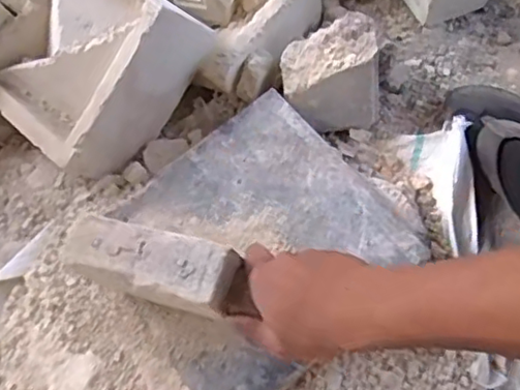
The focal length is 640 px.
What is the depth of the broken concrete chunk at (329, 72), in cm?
73.0
